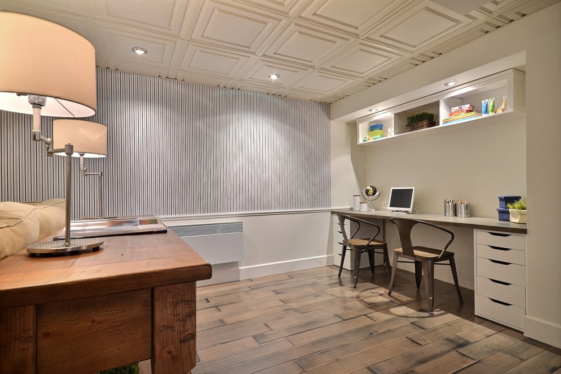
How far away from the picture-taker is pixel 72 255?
923 mm

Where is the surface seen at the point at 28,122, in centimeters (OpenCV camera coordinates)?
(-243, -63, 285)

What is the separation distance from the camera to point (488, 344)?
6.92 ft

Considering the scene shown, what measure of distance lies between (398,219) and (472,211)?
107 cm

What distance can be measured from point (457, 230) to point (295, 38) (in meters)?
2.75

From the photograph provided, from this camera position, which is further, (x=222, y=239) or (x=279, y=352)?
(x=222, y=239)

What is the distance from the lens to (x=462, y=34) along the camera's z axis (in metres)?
2.56

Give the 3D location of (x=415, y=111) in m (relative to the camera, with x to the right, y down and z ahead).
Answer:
(1.78, -1.00, 3.90)

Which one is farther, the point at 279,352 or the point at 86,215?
the point at 86,215

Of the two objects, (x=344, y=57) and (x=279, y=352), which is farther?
(x=344, y=57)

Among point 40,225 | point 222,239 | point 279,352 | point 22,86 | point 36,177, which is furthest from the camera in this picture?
point 222,239

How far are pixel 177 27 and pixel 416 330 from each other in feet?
10.2

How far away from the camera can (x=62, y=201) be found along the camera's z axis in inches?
96.7

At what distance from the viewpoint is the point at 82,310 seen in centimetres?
67

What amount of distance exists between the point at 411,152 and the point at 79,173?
4028 millimetres

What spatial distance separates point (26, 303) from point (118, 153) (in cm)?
299

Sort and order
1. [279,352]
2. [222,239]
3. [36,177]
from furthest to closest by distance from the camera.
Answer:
[222,239], [36,177], [279,352]

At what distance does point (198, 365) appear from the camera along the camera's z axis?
191 cm

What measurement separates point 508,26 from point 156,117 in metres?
3.49

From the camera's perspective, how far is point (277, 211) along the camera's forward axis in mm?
4137

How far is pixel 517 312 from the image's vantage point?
7.54ft

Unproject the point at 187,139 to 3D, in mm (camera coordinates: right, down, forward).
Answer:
(-1132, -585, 3605)

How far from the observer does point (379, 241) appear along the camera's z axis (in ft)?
12.0
